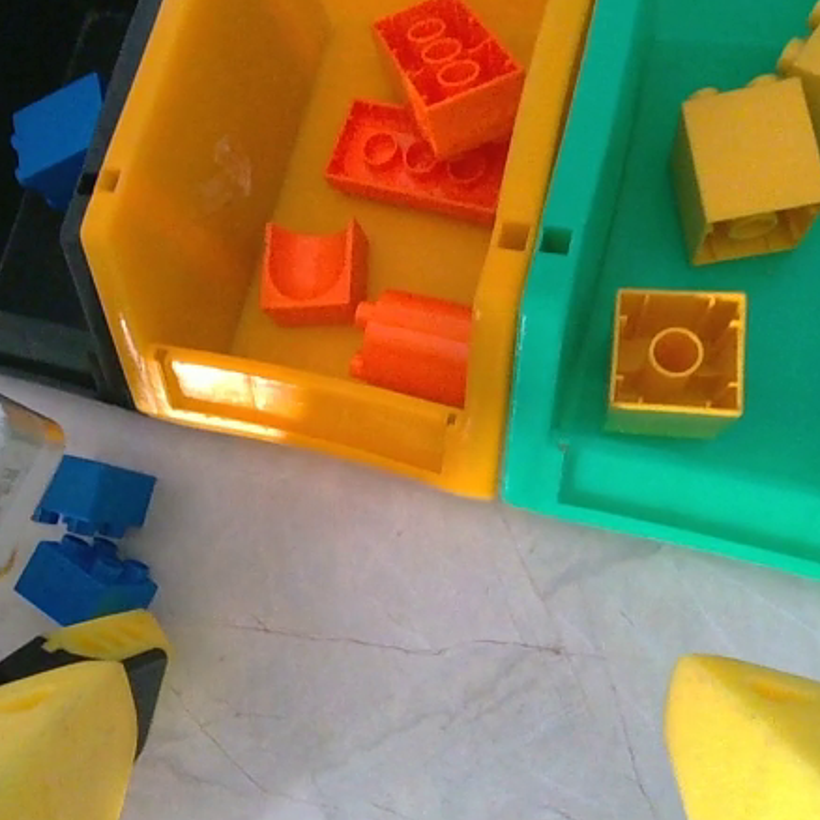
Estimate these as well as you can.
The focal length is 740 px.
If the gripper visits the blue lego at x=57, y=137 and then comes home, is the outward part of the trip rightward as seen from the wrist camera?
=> no
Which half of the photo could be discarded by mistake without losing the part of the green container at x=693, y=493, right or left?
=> left
